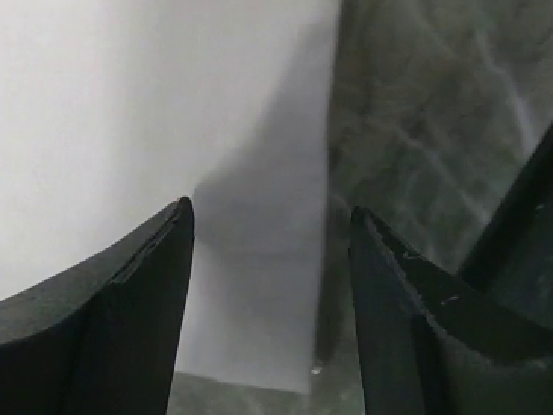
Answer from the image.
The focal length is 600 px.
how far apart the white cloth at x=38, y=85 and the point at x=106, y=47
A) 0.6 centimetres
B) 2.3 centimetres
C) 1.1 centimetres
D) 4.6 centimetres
B
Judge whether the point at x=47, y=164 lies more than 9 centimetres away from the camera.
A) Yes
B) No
A
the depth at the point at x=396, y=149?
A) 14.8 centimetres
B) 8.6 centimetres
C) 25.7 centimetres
A
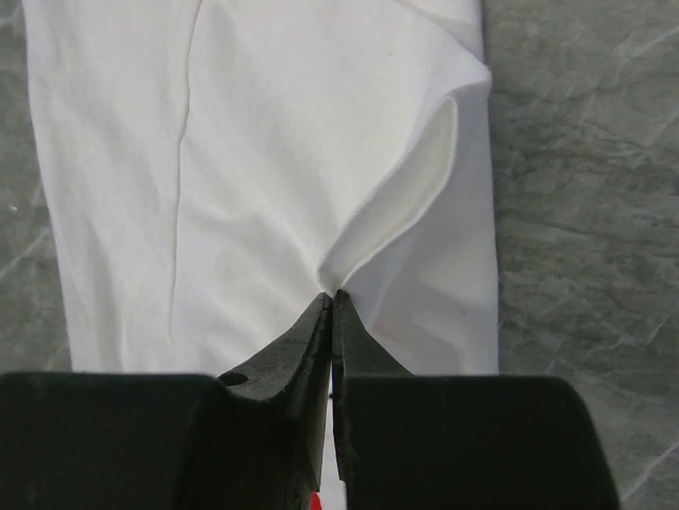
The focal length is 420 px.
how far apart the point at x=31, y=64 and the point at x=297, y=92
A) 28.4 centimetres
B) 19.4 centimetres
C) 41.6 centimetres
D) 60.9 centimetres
B
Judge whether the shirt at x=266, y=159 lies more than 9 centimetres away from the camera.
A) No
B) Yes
B
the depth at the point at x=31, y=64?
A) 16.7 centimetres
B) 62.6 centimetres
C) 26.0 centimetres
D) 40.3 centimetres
C
